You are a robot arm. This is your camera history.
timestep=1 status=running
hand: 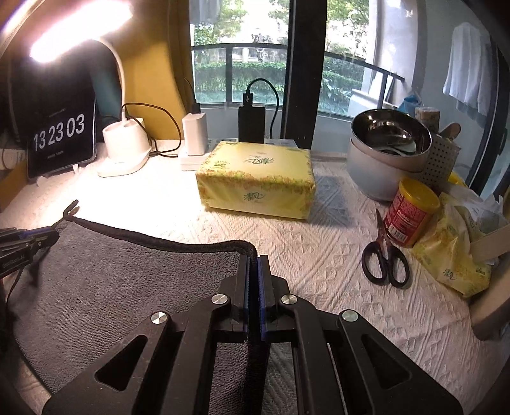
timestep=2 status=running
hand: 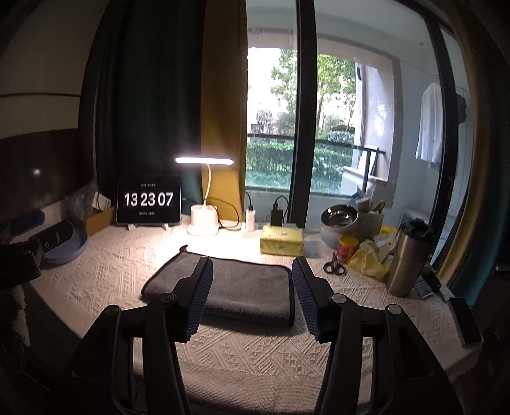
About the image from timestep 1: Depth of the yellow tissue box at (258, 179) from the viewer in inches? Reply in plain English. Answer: The yellow tissue box at (258, 179) has a depth from the camera of 7.3 in.
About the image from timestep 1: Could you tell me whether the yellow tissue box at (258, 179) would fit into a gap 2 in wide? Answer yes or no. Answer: no
